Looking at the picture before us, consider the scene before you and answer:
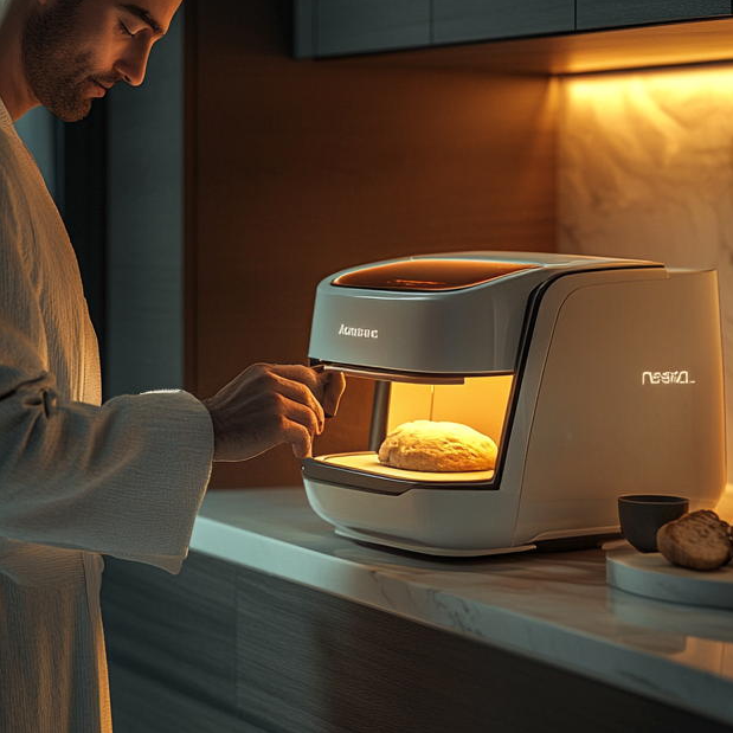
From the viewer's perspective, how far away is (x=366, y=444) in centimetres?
214

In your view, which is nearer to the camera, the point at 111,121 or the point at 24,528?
the point at 24,528

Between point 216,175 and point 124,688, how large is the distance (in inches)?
30.7

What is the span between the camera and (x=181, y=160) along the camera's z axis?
6.74 ft

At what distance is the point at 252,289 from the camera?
2.12 metres

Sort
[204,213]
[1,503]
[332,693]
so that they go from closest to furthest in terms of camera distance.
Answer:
[1,503], [332,693], [204,213]

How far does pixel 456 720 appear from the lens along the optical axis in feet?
4.73

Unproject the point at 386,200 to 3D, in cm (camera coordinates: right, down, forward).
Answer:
(3, -27, 222)

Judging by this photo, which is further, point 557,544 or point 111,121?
point 111,121

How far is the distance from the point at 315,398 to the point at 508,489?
0.27 m

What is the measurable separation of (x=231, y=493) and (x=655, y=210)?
816 millimetres

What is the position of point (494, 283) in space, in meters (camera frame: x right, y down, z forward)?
(0.15, -0.09, 1.59)

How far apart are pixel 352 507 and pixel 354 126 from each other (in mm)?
764

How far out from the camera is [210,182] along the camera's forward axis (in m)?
2.07

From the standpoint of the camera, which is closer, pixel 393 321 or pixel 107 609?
pixel 393 321

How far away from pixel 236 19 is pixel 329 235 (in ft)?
1.18

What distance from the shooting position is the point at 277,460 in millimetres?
2137

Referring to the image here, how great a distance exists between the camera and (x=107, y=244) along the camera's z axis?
88.8 inches

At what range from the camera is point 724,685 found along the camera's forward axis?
115 cm

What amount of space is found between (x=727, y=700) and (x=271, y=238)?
117 cm

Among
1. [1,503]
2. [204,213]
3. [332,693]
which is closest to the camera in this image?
[1,503]

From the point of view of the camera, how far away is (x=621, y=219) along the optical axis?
2301 millimetres

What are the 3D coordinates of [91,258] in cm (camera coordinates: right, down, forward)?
(-45, -18, 226)
